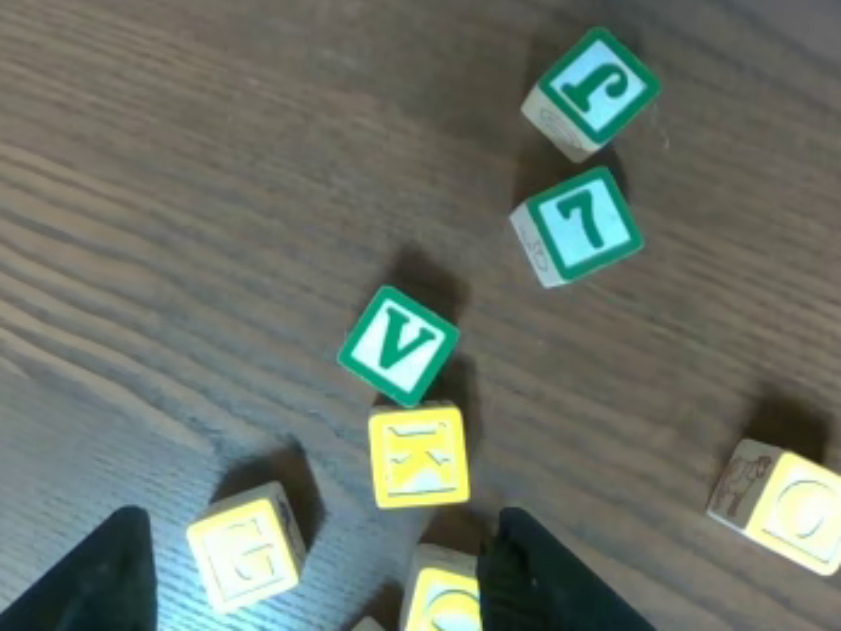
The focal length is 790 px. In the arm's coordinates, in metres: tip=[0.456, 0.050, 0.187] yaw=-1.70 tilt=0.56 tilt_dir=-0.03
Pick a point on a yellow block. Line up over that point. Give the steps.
Yellow block: pixel (415, 435)
Spot straight below the gripper: (340, 422)
Error right in the image: about 0.025 m
Error up in the image: about -0.002 m
Image right, in the arm's axes = (cos(yaw), sin(yaw)) = (cos(-1.70), sin(-1.70)) = (-0.129, -0.992)
Image up, in the arm's axes = (-sin(yaw), cos(yaw)) = (0.992, -0.129)
Move = error right * image right + error up * image up = 0.025 * (-0.129, -0.992) + (-0.002) * (0.992, -0.129) = (-0.005, -0.025) m
New position = tip + move = (0.456, 0.050) + (-0.005, -0.025) = (0.451, 0.025) m
Distance to move = sqrt((-0.005)^2 + (-0.025)^2) = 0.025 m
Already lined up (within 0.02 m)? 0.025 >= 0.02, so no
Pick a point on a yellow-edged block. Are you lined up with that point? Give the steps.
Yellow-edged block: pixel (243, 537)
Spot straight below the gripper: (340, 422)
Error right in the image: about -0.031 m
Error up in the image: about -0.035 m
Image right, in the arm's axes = (cos(yaw), sin(yaw)) = (cos(-1.70), sin(-1.70)) = (-0.129, -0.992)
Image up, in the arm's axes = (-sin(yaw), cos(yaw)) = (0.992, -0.129)
Move = error right * image right + error up * image up = -0.031 * (-0.129, -0.992) + (-0.035) * (0.992, -0.129) = (-0.031, 0.035) m
New position = tip + move = (0.456, 0.050) + (-0.031, 0.035) = (0.425, 0.085) m
Distance to move = sqrt((-0.031)^2 + 0.035^2) = 0.047 m
Lined up (within 0.02 m)? 0.047 >= 0.02, so no
